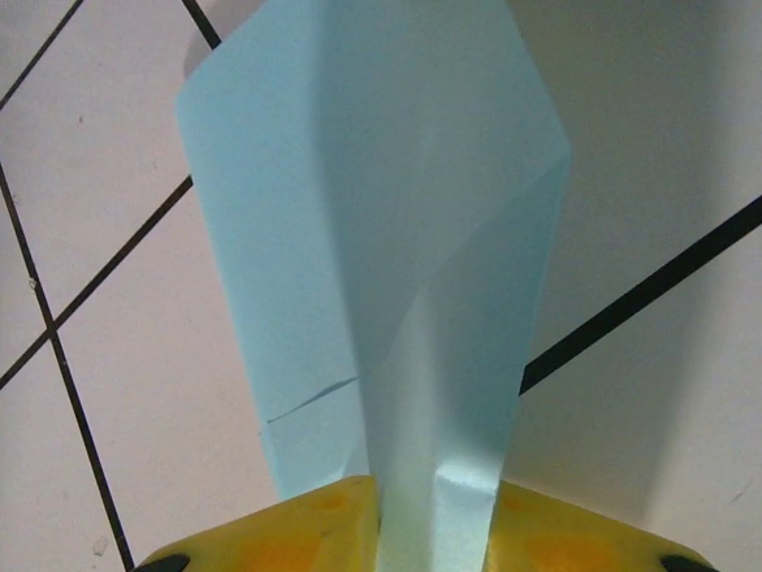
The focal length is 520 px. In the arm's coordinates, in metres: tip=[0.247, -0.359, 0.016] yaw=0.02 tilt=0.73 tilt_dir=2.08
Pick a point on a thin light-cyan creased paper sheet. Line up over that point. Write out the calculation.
Thin light-cyan creased paper sheet: pixel (379, 209)
Spot straight below the gripper: (421, 502)
Offset right in the picture ≈ -0.011 m
Offset up in the picture ≈ 0.058 m
Picture right, in the arm's axes = (cos(yaw), sin(yaw)) = (cos(0.02), sin(0.02)) = (1.000, 0.020)
Picture up, in the arm's axes = (-sin(yaw), cos(yaw)) = (-0.020, 1.000)
Move = offset right × picture right + offset up × picture up = -0.011 × (1.000, 0.020) + 0.058 × (-0.020, 1.000) = (-0.012, 0.058) m
New position = tip + move = (0.247, -0.359) + (-0.012, 0.058) = (0.235, -0.301) m
Distance to move = √((-0.012)² + 0.058²) = 0.059 m
Lined up before moving (within 0.02 m)? 0.059 ≥ 0.02, so no
